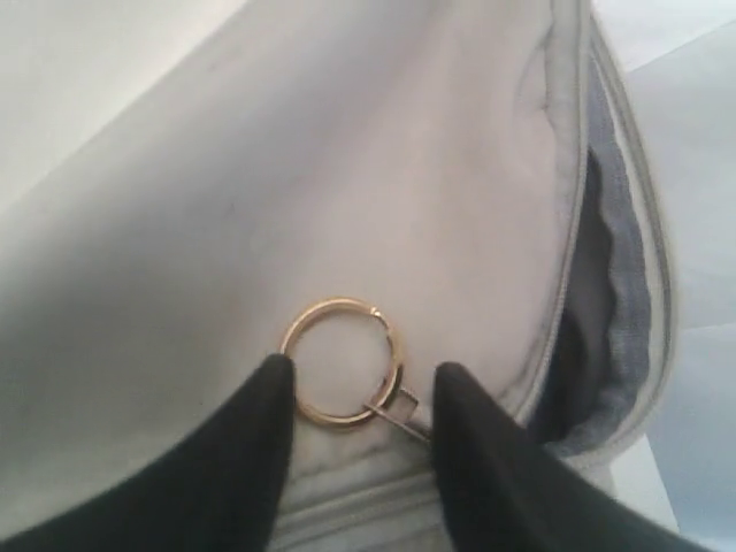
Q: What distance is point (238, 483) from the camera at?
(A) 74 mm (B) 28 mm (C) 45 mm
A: (A) 74 mm
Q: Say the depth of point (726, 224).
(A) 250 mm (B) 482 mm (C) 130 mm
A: (B) 482 mm
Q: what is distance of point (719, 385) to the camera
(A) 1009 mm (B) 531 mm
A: (B) 531 mm
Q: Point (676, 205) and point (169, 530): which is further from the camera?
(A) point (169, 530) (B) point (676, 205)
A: (B) point (676, 205)
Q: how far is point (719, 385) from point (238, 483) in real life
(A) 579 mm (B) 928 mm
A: (A) 579 mm
